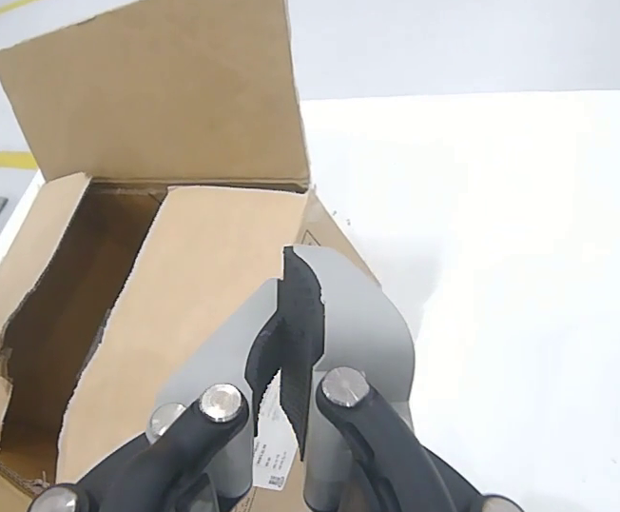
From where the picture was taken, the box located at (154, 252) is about 30.9 cm away.
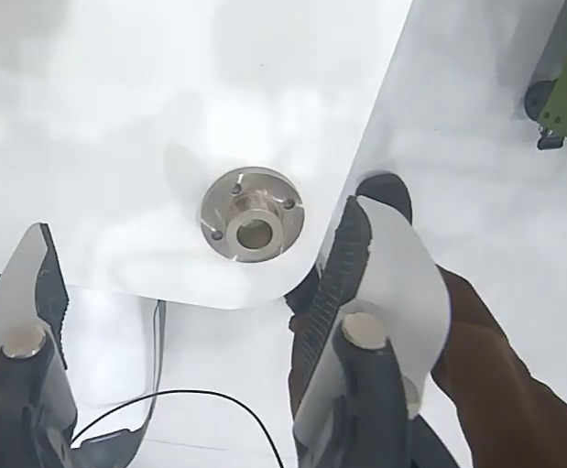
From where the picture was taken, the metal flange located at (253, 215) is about 22.4 cm away.
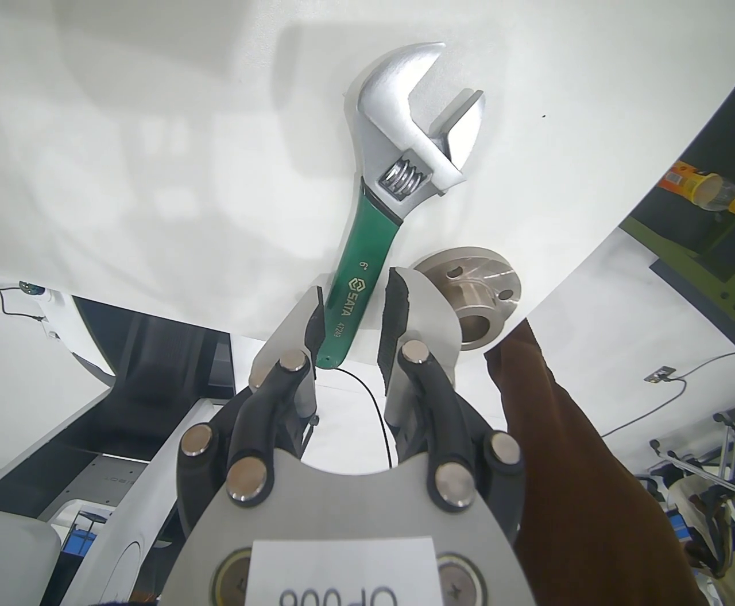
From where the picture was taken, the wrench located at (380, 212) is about 10.3 cm away.
